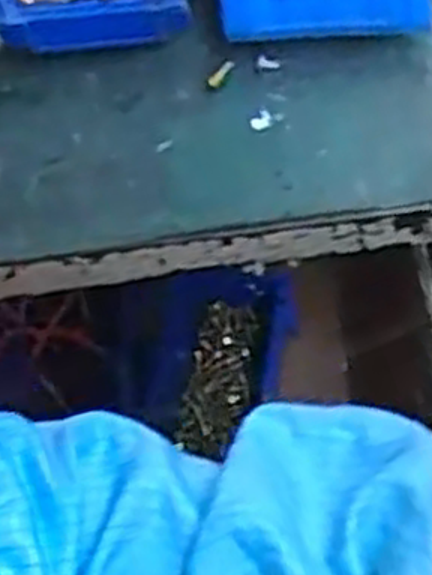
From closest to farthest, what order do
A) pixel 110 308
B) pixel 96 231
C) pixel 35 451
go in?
1. pixel 35 451
2. pixel 96 231
3. pixel 110 308

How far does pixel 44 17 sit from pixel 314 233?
176 millimetres

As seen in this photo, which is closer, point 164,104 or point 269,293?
point 164,104

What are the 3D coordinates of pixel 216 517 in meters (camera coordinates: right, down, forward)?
(0.001, 0.076, 0.366)

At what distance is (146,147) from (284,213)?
0.083 metres

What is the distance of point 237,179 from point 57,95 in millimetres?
111

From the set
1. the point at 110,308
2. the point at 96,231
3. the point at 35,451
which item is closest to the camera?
the point at 35,451

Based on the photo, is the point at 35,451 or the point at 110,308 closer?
the point at 35,451

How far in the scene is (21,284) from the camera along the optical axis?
53.5cm

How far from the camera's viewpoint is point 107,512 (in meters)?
0.373

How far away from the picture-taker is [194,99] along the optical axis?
1.774ft

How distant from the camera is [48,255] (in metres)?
0.516

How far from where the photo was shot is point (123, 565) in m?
0.373

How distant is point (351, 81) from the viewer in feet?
1.736

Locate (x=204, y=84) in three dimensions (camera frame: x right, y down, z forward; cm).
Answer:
(-0.6, -10.6, 54.1)

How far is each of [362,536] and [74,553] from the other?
97mm

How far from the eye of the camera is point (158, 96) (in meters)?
0.542

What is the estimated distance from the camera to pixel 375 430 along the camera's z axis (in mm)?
408

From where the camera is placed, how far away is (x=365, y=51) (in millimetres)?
533

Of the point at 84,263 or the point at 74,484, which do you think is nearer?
the point at 74,484

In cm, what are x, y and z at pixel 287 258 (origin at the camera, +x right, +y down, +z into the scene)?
(3.5, -1.4, 51.8)

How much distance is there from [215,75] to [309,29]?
5.7 centimetres

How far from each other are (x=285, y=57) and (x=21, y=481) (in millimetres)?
268
